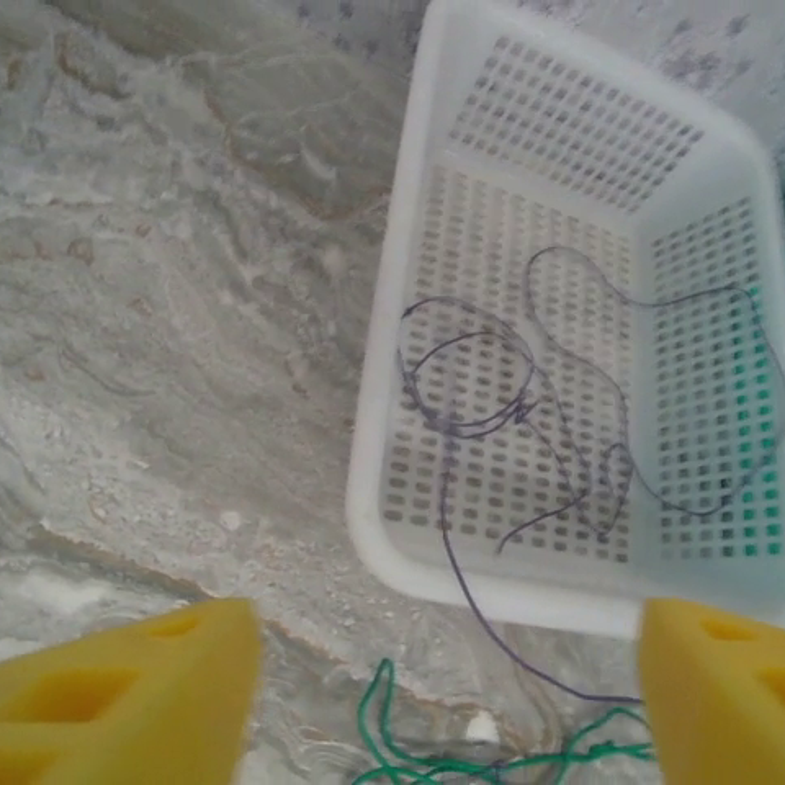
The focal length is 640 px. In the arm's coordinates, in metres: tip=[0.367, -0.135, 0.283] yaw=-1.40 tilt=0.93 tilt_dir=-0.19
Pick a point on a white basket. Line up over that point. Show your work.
White basket: pixel (540, 143)
Spot straight below the gripper: (217, 653)
Error right in the image ≈ 0.169 m
Error up in the image ≈ 0.339 m
Image right, in the arm's axes = (cos(yaw), sin(yaw)) = (cos(-1.40), sin(-1.40)) = (0.170, -0.985)
Image up, in the arm's axes = (-sin(yaw), cos(yaw)) = (0.985, 0.170)
Move = error right × image right + error up × image up = 0.169 × (0.170, -0.985) + 0.339 × (0.985, 0.170) = (0.363, -0.109) m
New position = tip + move = (0.367, -0.135) + (0.363, -0.109) = (0.730, -0.244) m
Length of the move = √(0.363² + (-0.109)²) = 0.379 m
Lined up before the move (within 0.02 m)? 0.379 ≥ 0.02, so no
